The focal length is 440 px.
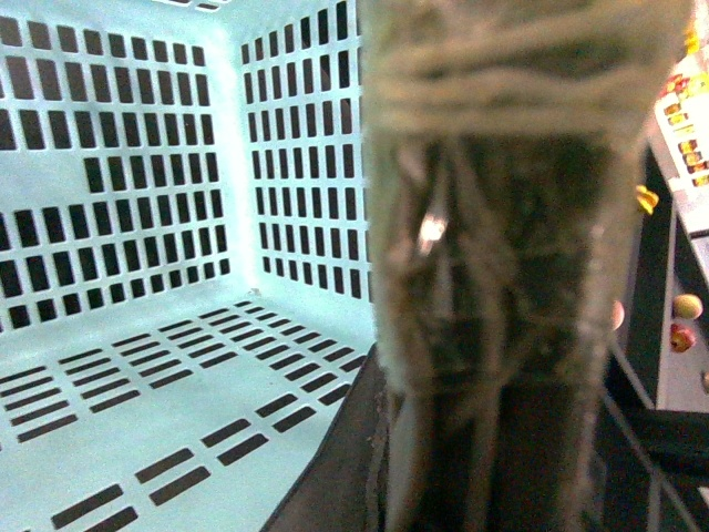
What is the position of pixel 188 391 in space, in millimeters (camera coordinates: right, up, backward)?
(-92, -66, -245)

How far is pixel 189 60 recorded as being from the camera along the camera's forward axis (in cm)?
30.4

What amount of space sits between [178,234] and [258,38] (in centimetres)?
14.8

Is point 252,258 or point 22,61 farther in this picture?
point 252,258

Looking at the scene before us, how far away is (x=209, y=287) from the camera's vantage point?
0.344m

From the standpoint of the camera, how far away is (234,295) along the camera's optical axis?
35.4 cm

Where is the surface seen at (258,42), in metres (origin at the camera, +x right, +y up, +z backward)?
(-0.065, 0.155, -0.297)

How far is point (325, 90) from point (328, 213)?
0.077 metres

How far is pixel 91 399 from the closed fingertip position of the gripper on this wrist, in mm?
210

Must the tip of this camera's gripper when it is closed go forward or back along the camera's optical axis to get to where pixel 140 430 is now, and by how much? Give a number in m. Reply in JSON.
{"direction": "forward", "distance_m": 0.114}

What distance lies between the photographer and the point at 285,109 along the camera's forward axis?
11.78 inches

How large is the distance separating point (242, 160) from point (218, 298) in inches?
4.26

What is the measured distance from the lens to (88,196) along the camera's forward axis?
27.8cm

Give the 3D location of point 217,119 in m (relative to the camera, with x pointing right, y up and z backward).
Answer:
(-0.100, 0.112, -0.323)

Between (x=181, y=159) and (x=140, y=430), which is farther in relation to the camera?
(x=181, y=159)

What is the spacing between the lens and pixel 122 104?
0.282m

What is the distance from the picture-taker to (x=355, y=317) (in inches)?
11.72

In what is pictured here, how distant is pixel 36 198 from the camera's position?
0.259 metres

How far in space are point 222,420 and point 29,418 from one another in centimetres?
10.0

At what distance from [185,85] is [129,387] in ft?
0.670

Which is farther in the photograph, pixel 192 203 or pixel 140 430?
pixel 192 203

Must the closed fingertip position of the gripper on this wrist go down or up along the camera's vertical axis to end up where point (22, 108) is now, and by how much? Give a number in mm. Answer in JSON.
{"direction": "up", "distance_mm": 111}

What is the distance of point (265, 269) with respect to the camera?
0.351 metres

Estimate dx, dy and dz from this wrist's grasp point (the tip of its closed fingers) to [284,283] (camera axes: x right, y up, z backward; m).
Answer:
(-0.064, 0.010, -0.237)

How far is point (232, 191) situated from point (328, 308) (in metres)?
0.120
